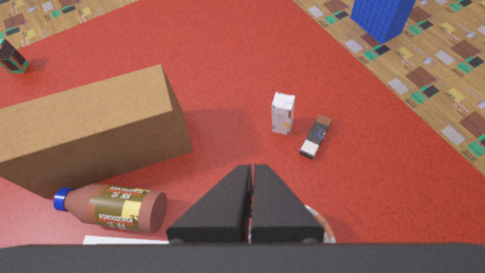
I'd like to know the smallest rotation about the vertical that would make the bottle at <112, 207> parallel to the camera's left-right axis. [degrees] 10
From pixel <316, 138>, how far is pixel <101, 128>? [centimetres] 28.2
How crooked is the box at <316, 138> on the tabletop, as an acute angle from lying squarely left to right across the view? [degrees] 59
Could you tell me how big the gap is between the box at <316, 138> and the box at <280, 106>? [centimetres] 2.6
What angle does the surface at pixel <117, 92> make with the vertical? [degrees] 90
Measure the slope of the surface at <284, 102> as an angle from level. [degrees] 0
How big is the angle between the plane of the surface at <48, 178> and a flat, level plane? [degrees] 90
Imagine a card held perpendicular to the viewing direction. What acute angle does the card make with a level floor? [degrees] 29
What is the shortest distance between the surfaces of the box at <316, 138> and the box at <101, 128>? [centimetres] 15.6
